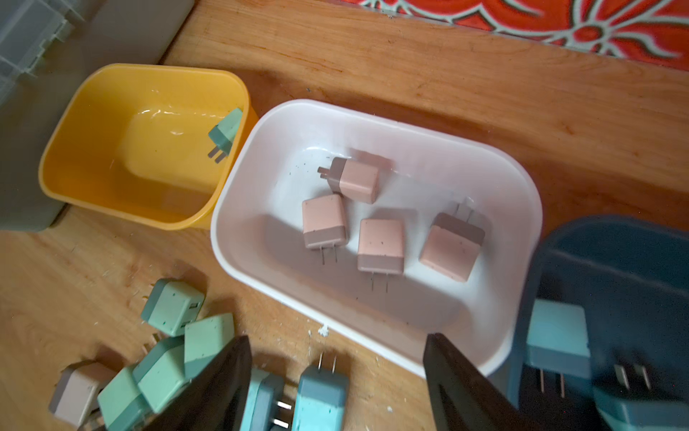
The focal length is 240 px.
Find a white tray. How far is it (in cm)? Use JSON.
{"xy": [446, 168], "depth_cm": 22.1}
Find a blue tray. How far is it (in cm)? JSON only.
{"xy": [608, 264], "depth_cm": 19.7}
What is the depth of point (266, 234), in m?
0.273
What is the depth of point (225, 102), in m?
0.300
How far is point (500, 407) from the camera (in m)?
0.061
